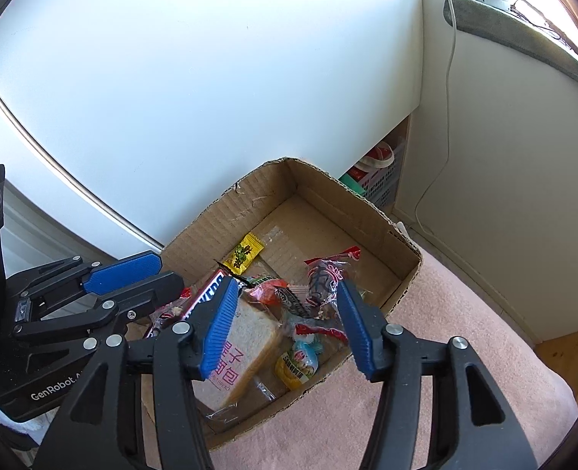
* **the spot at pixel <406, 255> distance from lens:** 16 centimeters.
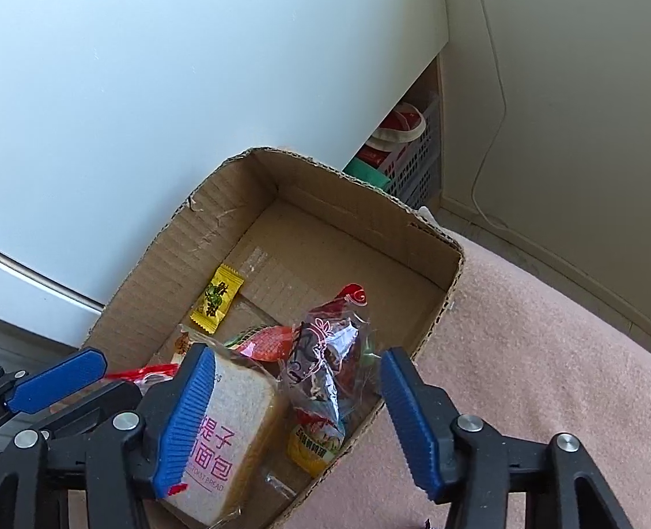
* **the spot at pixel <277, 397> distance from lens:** 18 centimeters.
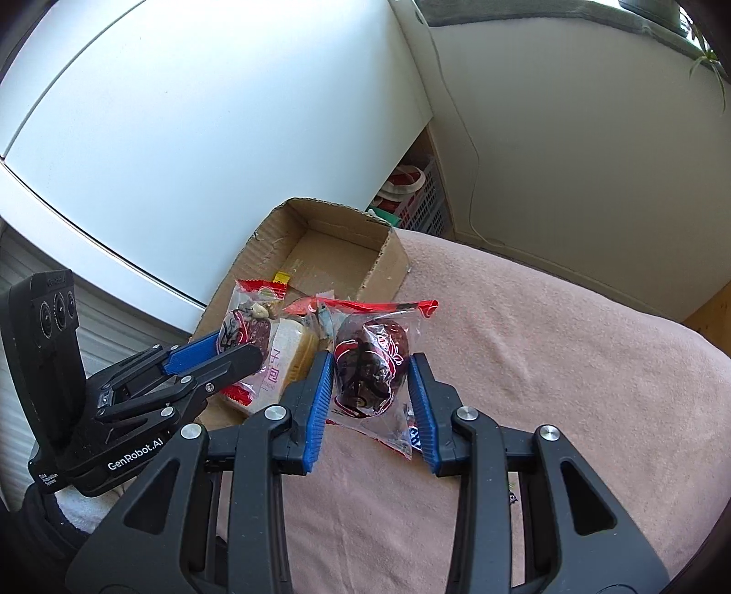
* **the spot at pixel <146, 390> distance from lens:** 14 centimeters.
